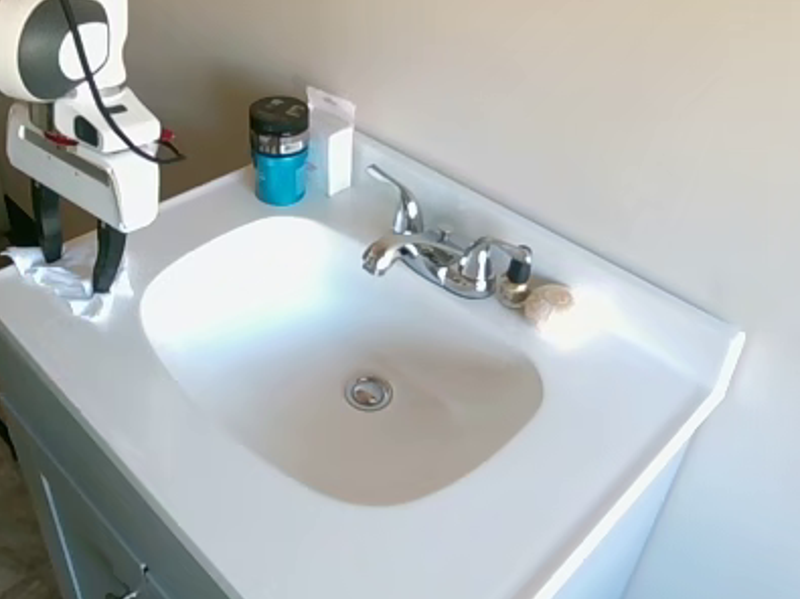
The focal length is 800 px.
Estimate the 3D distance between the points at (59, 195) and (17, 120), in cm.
8.7
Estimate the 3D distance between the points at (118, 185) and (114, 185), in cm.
0.5
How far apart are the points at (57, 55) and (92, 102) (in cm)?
10.5
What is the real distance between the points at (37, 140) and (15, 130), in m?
0.035
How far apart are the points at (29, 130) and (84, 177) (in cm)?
9.6
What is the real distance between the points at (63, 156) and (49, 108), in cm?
6.8
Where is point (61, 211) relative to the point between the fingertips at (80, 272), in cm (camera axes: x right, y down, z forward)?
-2.0, -6.4, 0.1
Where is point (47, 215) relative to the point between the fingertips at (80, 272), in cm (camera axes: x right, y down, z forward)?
-3.0, -6.0, -1.1
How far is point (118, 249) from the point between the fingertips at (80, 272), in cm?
7.6
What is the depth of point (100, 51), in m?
0.669
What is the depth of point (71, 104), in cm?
71.5
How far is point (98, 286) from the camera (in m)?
0.808
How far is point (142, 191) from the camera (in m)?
0.735
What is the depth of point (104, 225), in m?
0.771
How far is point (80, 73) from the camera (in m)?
0.651
